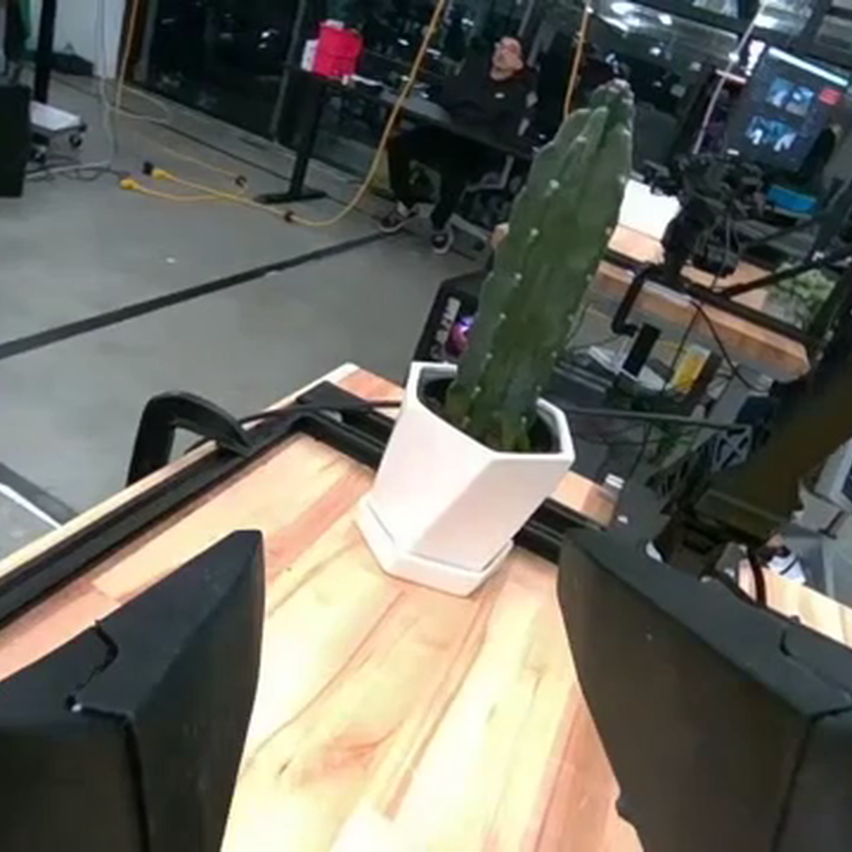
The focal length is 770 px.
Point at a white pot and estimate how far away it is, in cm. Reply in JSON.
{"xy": [457, 493], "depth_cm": 55.2}
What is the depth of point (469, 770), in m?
0.464
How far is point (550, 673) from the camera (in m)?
0.557
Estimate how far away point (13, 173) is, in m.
3.516
